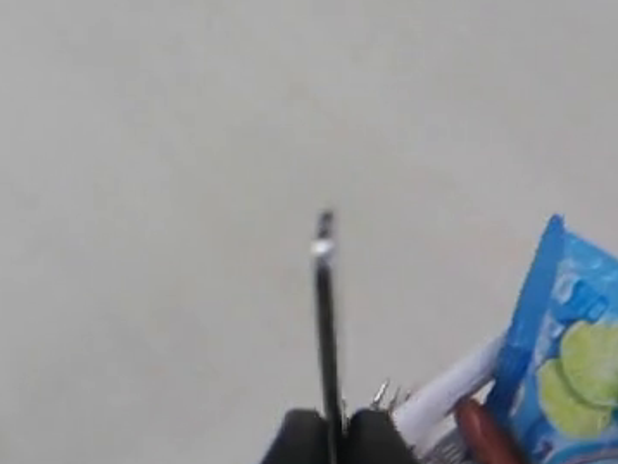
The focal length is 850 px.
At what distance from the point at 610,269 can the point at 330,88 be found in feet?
0.756

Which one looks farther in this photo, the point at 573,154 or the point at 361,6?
the point at 361,6

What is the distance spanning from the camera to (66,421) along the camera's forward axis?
38.2 cm

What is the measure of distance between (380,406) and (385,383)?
10 millimetres

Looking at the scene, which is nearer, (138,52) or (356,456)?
(356,456)

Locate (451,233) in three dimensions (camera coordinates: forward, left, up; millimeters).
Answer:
(373, -63, -1)

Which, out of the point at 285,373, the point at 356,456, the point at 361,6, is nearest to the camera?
the point at 356,456

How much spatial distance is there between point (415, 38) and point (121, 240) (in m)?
0.174

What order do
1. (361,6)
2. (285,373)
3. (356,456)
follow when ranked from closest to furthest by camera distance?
(356,456), (285,373), (361,6)

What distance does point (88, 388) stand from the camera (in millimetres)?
386

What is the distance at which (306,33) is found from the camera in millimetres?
439

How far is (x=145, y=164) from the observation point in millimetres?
430

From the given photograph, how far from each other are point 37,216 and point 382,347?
0.635ft

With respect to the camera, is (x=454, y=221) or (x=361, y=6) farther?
(x=361, y=6)

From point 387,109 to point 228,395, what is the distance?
15.4 cm

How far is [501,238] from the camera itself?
367 millimetres

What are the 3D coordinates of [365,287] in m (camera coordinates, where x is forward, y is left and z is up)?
(0.373, -0.025, -0.024)

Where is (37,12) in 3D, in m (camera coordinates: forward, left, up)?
(0.494, 0.155, 0.125)

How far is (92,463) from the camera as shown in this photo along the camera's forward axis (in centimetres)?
37.1

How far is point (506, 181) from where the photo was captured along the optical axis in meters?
0.377

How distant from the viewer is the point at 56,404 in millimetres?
387

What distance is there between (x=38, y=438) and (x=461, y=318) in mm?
196

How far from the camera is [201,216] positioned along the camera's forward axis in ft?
1.342
